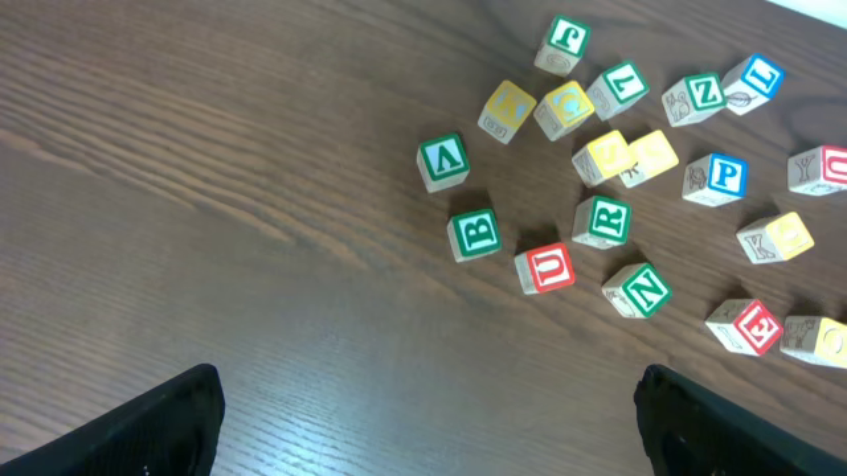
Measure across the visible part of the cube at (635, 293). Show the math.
Actual size ≈ 3.9 cm
Edges: (617, 310), (657, 274)
Size in pixels = √((657 - 617)² + (310 - 274)²) = 54 px
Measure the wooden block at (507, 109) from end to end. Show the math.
Actual size ≈ 3.9 cm
Edges: (490, 133), (521, 90)
Size in pixels = √((521 - 490)² + (133 - 90)²) = 53 px
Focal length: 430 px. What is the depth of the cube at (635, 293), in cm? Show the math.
Depth = focal length × actual size / size in pixels = 430 × 3.9 / 54 = 31.1 cm
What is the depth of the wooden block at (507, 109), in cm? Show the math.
Depth = focal length × actual size / size in pixels = 430 × 3.9 / 53 = 31.6 cm
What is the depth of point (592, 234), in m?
0.31
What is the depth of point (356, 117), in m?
0.34
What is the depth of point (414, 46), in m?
0.35
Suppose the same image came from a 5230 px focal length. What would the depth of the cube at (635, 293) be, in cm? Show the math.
Depth = focal length × actual size / size in pixels = 5230 × 3.9 / 54 = 377.7 cm
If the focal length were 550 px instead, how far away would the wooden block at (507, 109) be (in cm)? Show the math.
Depth = focal length × actual size / size in pixels = 550 × 3.9 / 53 = 40.5 cm
